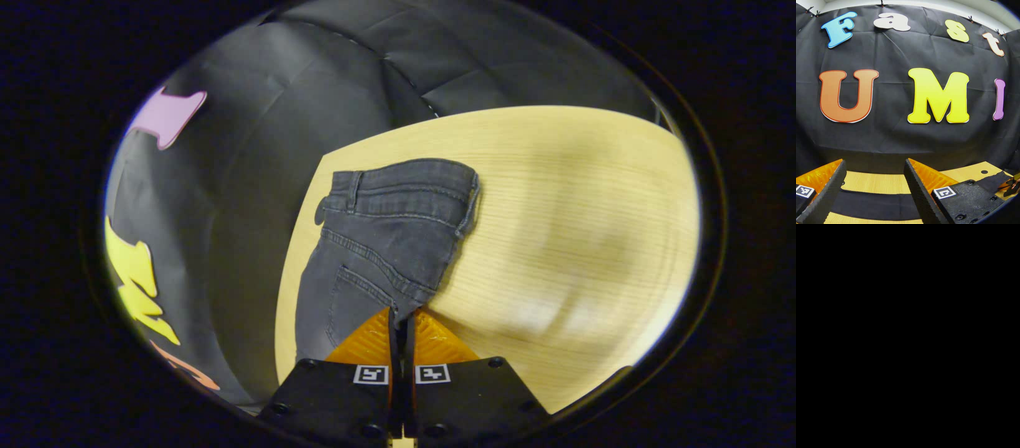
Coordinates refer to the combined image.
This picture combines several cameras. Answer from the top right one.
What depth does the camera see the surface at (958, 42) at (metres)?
0.681 m
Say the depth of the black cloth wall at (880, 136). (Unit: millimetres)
610 mm
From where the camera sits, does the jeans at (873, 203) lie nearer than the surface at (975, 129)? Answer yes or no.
Yes
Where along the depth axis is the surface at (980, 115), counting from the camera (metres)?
0.657 m
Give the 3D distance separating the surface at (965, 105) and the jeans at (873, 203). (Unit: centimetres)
75.0 cm
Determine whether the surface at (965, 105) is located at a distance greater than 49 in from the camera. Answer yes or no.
No
